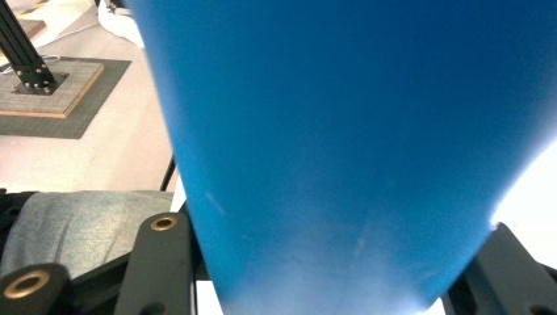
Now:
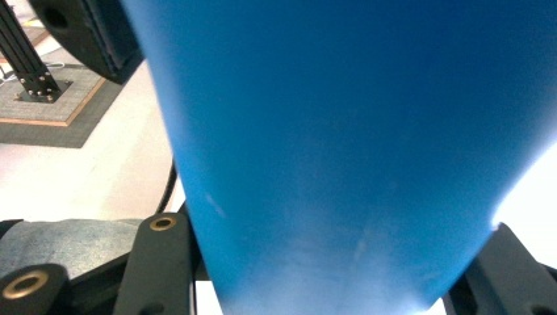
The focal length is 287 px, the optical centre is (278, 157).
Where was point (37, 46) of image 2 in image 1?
[32, 39]
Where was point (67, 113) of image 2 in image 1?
[65, 105]
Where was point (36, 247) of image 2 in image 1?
[56, 210]
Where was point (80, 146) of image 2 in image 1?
[79, 137]
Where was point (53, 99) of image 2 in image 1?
[50, 91]
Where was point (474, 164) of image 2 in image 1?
on the gripper
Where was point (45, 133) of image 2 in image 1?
[43, 124]
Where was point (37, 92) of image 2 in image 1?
[34, 84]
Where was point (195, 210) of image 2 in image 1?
on the gripper
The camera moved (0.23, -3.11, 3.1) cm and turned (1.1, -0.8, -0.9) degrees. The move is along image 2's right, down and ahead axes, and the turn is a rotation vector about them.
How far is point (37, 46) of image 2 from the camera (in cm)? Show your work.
In image 1: (32, 39)
Lens distortion: small
With the camera's turn undone = (32, 39) rotated by (-1.1, 0.8, 0.9) degrees = (43, 43)
Shift in x = 43 - 37 = 6 px, too small to triangulate
Depth ≈ 161.5 cm
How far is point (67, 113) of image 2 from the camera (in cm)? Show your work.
In image 1: (65, 105)
Lens distortion: small
With the camera's turn undone = (65, 105) rotated by (-1.1, 0.8, 0.9) degrees = (73, 108)
Shift in x = 73 - 67 = 6 px, too small to triangulate
Depth ≈ 126.9 cm
